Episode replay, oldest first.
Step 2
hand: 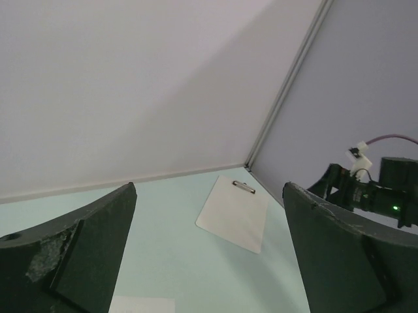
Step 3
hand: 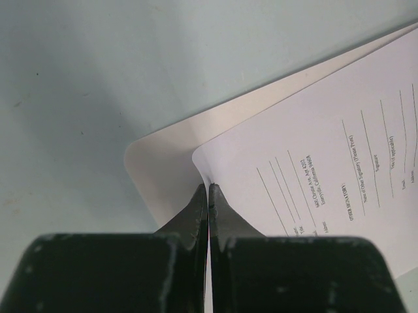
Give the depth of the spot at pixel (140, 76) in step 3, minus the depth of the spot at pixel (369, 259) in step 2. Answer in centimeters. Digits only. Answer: 5.1
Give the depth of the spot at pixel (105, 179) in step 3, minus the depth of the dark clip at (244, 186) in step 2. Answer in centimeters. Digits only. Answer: -89.3
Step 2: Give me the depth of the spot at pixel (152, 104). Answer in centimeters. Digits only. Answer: 73.9
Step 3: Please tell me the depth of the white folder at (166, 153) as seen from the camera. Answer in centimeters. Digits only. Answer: 13.6
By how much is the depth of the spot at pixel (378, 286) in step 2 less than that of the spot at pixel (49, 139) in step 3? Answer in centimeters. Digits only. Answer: 5.4
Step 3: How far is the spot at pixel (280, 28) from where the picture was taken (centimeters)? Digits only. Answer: 12.8
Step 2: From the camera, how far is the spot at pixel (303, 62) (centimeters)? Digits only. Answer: 97.7
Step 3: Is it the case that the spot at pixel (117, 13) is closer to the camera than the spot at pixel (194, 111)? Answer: Yes
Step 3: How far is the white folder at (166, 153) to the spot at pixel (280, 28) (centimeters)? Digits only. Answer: 8.7
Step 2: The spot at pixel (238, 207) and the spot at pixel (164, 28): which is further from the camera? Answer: spot at pixel (238, 207)
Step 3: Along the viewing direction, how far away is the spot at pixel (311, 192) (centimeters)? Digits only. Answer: 16.6
